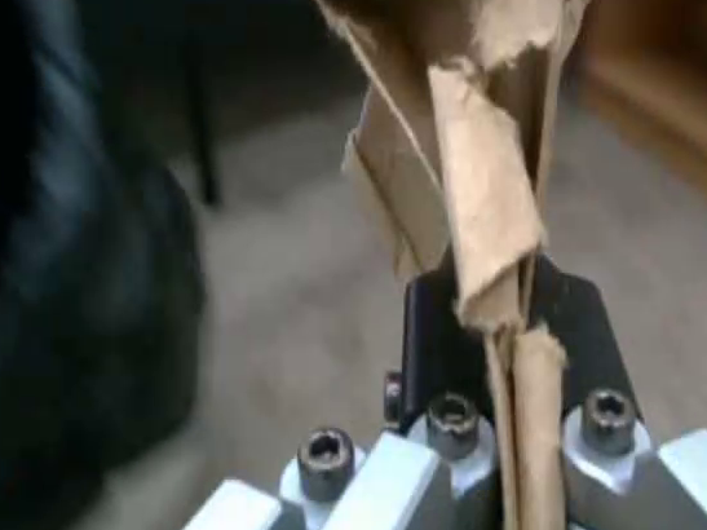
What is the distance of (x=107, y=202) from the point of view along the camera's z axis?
0.868 feet

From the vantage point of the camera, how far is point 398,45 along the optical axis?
11.0 centimetres

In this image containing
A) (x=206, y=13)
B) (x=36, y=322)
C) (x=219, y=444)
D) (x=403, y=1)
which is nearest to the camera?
(x=403, y=1)

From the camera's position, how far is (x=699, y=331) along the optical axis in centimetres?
69.2

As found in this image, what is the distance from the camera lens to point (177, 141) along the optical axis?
972 mm

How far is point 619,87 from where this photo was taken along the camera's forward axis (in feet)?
3.190

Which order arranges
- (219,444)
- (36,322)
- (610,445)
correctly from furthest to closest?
1. (219,444)
2. (36,322)
3. (610,445)

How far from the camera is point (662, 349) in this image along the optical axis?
0.676m

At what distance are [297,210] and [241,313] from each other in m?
0.174

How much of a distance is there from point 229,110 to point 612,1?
2.127 feet

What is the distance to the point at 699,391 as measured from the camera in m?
0.635

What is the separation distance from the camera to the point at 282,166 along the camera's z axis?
94.5 centimetres

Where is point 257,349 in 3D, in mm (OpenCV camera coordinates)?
(-100, 69, 700)

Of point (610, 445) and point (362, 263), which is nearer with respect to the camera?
point (610, 445)

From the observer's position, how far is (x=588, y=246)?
0.801 m

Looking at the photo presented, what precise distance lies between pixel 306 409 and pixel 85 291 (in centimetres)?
40.0

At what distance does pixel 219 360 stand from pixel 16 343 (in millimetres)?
452

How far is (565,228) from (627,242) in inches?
3.32

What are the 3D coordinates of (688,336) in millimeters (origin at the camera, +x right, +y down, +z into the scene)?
(392, 63, 687)

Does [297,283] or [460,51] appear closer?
[460,51]

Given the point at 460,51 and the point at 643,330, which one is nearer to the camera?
the point at 460,51

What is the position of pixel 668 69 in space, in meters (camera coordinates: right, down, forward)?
(0.537, -0.251, 1.001)

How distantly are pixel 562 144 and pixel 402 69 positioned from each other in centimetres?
93.1
